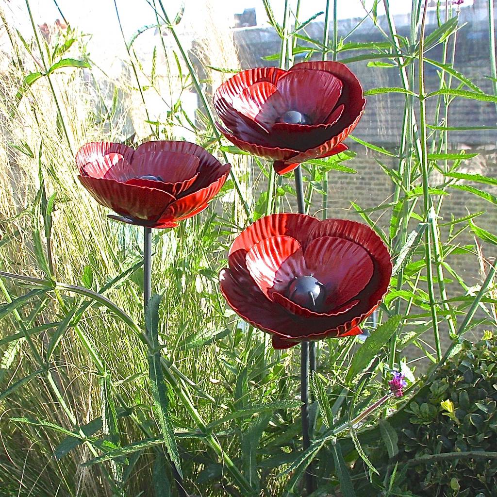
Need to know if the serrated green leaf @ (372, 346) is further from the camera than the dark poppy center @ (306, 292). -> yes
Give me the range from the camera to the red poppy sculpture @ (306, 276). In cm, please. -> 65.5 cm
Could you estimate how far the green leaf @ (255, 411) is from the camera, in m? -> 0.687 m
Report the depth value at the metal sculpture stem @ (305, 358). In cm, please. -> 66.0 cm
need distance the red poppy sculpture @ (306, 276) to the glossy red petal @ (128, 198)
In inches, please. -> 5.5 in
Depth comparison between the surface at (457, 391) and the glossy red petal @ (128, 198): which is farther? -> the surface at (457, 391)
